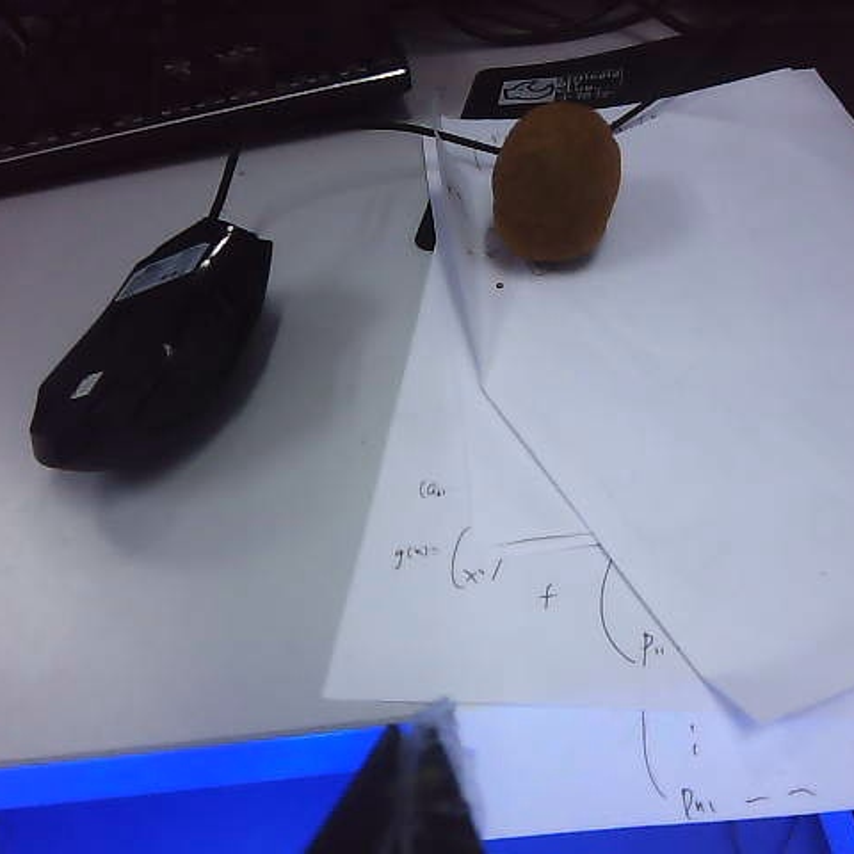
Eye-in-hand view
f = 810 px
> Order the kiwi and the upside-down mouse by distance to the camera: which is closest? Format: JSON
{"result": "upside-down mouse"}
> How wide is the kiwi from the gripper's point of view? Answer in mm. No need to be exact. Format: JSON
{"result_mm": 50}
